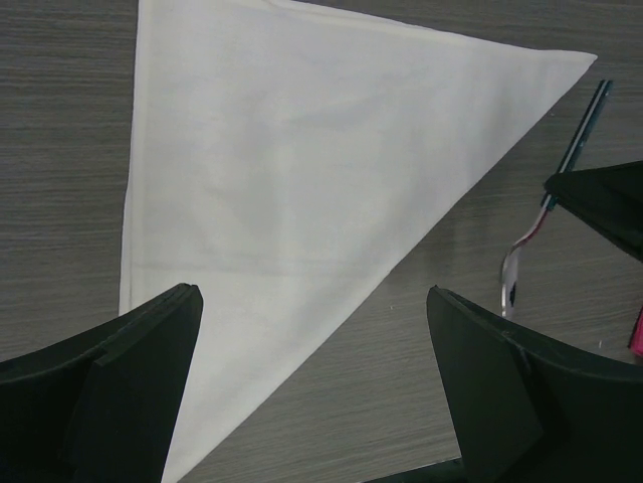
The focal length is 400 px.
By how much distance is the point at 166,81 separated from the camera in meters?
0.33

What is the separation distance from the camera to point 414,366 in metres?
0.41

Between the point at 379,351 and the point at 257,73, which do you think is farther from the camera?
the point at 379,351

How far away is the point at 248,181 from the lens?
35.4 centimetres

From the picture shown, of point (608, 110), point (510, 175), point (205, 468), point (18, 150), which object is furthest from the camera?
point (608, 110)

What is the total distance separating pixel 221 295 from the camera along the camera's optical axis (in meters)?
0.35

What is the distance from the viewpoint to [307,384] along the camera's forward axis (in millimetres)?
378

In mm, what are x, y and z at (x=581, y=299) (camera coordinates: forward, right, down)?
(466, 309, 66)

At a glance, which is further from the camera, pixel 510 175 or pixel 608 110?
pixel 608 110

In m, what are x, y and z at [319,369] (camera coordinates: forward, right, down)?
(0.380, -0.002, 0.121)

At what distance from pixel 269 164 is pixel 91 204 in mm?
152

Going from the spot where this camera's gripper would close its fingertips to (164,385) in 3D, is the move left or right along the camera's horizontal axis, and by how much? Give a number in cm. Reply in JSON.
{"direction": "left", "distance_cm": 4.2}

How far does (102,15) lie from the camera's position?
0.32 m

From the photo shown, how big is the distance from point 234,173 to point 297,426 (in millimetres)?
244

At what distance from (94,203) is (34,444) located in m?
0.30

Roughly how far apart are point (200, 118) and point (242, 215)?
91 millimetres

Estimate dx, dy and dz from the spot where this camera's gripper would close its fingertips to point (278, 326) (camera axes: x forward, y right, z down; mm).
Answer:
(218, -37, 59)

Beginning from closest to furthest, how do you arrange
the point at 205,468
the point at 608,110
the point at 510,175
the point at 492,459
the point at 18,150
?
the point at 492,459 < the point at 18,150 < the point at 205,468 < the point at 510,175 < the point at 608,110

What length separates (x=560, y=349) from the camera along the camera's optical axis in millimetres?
84

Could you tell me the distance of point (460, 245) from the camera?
0.42 meters

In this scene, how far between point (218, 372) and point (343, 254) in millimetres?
158

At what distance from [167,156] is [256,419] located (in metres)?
0.25

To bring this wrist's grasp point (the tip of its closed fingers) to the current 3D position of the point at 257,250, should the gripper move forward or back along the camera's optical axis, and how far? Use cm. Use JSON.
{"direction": "forward", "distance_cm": 21.0}

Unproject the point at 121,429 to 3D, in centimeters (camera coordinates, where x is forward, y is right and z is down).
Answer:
(8.8, -4.5, 4.2)

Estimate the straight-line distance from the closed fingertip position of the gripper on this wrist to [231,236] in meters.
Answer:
0.22

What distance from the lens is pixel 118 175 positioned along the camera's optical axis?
0.33 meters

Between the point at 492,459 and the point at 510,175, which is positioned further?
the point at 510,175
